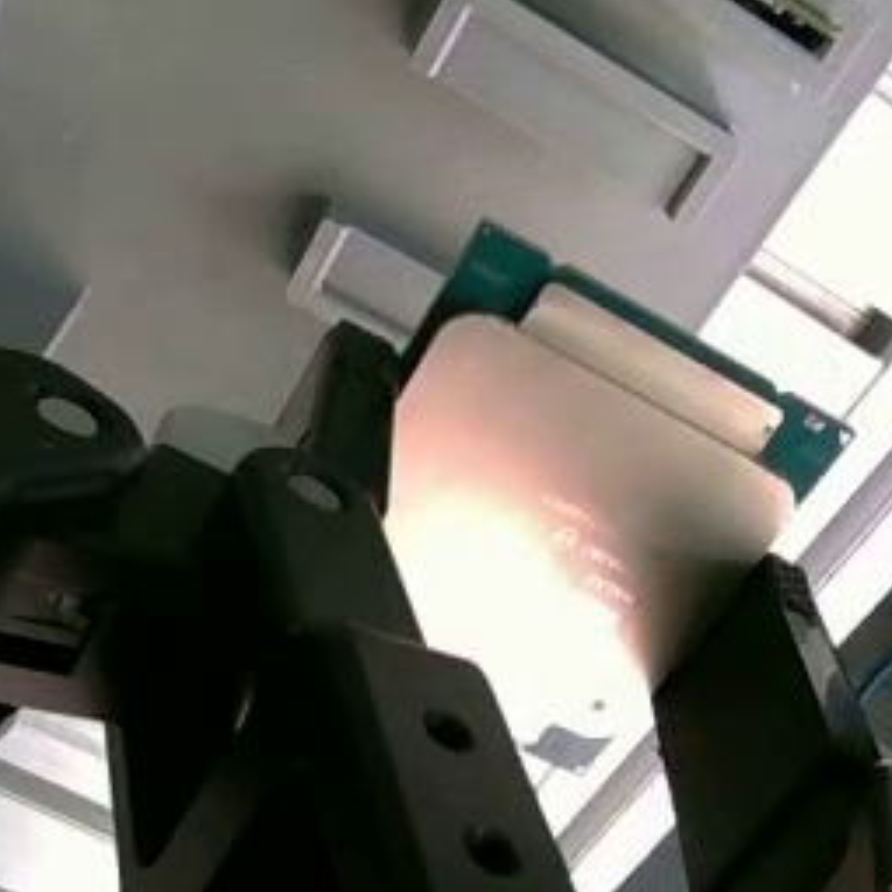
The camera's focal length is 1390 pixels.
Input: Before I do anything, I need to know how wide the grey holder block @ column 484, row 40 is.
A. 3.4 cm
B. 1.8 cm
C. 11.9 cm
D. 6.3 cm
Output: B. 1.8 cm
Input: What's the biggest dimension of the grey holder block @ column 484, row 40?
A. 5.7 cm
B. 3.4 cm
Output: A. 5.7 cm
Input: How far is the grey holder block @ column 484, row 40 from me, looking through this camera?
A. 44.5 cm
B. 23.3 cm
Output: B. 23.3 cm
